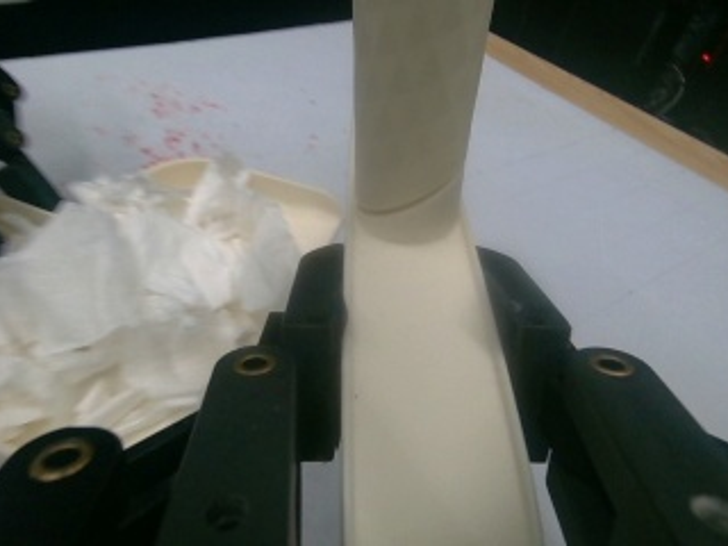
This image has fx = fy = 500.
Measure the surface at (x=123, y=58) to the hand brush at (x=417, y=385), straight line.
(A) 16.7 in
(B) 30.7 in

A

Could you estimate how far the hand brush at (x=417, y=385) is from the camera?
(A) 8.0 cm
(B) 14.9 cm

A

